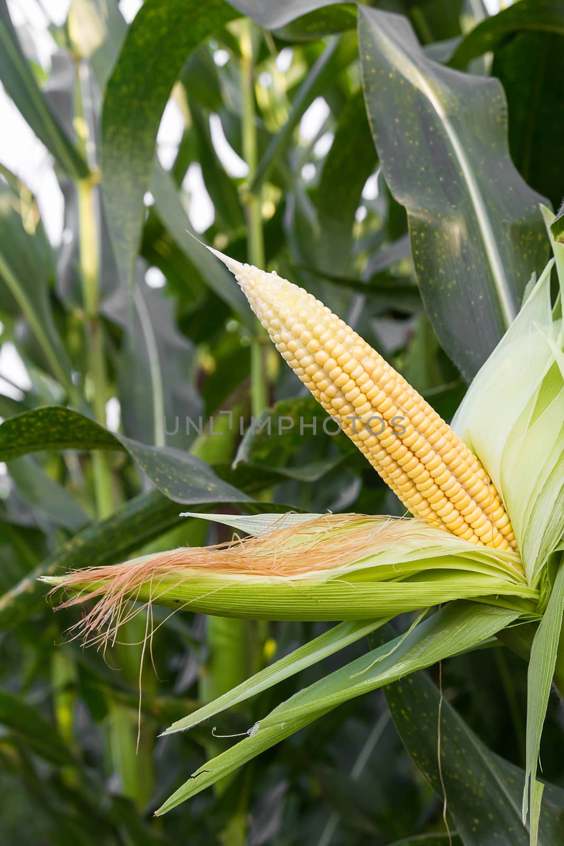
<question>What's the overall length of the corn cob? (in inches) Tell me briefly.</question>
<answer>Physically, the corn cob is about 7.1 inches in length.</answer>
